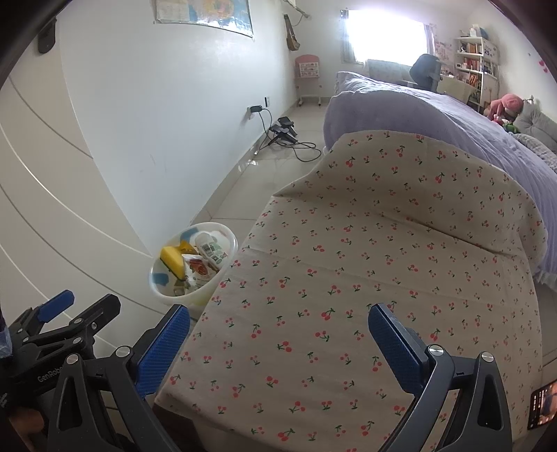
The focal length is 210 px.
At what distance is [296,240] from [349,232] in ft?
0.297

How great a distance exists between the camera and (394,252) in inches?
12.07

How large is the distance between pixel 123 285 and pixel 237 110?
110.6 cm

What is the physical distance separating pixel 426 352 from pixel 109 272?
52.9cm

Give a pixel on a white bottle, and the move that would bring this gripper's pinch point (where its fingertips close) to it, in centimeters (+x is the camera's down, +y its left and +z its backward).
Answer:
[211,247], offset (-3.1, 14.2, -29.3)

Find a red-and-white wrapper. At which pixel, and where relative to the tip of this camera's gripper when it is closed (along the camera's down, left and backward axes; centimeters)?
(198, 268), offset (0.7, 15.3, -25.1)

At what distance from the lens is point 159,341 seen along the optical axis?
0.072m

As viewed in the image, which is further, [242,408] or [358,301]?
[358,301]

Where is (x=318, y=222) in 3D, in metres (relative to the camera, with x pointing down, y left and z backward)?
(-0.039, -0.066, -0.371)

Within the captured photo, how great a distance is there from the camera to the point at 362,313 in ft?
0.824

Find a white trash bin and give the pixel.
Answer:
(158, 289)

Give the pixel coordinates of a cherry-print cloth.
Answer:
(366,278)

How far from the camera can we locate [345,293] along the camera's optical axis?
10.80 inches

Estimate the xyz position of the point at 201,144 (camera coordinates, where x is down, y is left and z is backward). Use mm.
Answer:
(-437, 342, -816)

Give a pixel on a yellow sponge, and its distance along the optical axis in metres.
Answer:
(172, 259), 0.376 metres

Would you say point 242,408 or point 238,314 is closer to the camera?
point 242,408

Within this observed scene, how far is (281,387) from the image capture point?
202 millimetres

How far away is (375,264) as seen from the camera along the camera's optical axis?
0.298m

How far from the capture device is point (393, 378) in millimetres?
186

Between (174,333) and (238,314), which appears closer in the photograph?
(174,333)

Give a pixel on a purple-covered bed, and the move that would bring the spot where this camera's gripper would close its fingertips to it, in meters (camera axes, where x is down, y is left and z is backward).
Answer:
(435,115), offset (-0.260, -0.267, -0.116)

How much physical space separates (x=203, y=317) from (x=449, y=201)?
420 millimetres

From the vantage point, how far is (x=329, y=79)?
7.403ft
